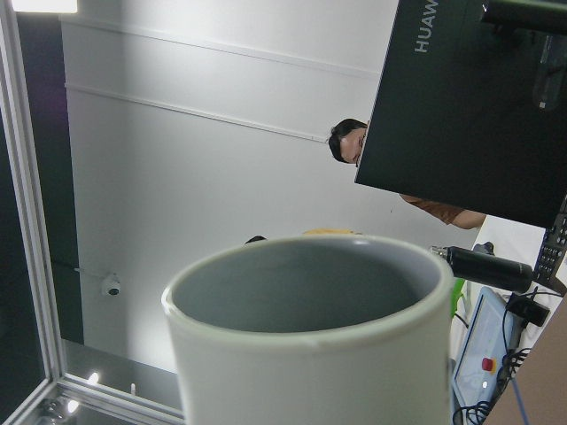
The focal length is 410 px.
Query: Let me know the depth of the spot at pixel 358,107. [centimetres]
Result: Approximately 243.0cm.
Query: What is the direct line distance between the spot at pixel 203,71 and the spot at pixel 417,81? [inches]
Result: Approximately 83.0in.
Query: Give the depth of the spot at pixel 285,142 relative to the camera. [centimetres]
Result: Approximately 258.8cm.
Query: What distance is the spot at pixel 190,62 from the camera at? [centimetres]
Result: Approximately 250.2cm.
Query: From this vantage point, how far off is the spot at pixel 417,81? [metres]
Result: Approximately 0.633m.
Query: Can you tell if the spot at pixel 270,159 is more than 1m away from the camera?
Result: Yes.
